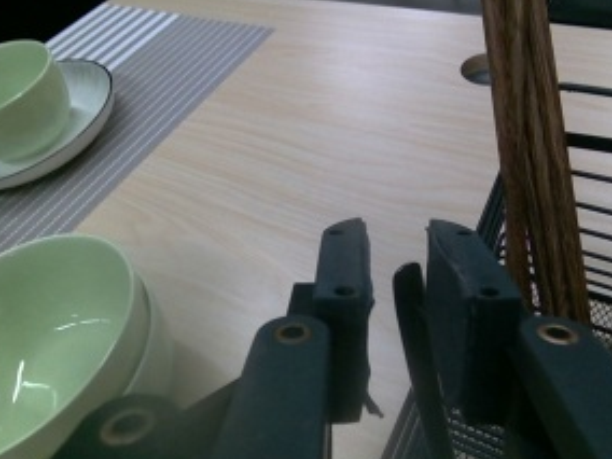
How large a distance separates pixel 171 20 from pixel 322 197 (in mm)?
381

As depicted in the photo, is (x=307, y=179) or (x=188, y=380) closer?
(x=188, y=380)

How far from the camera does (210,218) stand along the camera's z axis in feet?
1.210

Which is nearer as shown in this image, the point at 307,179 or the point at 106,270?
the point at 106,270

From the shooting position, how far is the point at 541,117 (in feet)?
0.511

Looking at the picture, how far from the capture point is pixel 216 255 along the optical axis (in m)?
0.344

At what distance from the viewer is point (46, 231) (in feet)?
1.324

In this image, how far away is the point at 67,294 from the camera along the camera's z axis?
11.21 inches

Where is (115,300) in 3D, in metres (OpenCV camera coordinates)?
(-0.108, 0.040, 0.279)

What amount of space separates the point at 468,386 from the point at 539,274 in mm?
112

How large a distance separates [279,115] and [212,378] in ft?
0.795

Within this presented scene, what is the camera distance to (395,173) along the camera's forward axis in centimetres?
35.2

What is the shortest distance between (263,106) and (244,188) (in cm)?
10.4

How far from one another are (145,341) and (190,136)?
0.817 feet

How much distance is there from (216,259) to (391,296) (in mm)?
129

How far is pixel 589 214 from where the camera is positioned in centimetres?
28.9

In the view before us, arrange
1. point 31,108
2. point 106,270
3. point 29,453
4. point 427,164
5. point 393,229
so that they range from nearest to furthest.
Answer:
point 29,453
point 106,270
point 393,229
point 427,164
point 31,108

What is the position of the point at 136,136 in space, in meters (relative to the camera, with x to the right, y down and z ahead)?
(-0.157, -0.087, 0.458)

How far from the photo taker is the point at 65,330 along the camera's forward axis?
0.953ft

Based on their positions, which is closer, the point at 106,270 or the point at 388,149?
the point at 106,270

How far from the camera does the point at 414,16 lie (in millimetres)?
485

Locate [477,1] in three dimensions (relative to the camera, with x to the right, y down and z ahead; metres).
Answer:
(0.637, -0.850, 1.674)

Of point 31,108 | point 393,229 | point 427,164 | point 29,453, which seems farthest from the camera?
point 31,108
